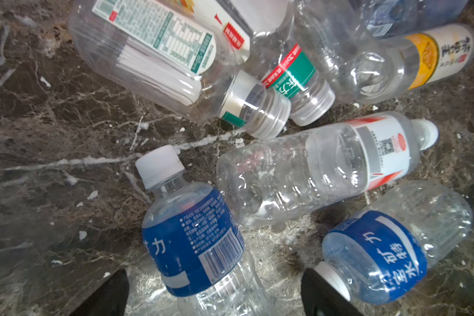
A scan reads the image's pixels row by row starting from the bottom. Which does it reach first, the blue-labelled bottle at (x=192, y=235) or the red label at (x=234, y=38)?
the blue-labelled bottle
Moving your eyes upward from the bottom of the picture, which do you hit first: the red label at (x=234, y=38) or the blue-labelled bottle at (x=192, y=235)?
the blue-labelled bottle
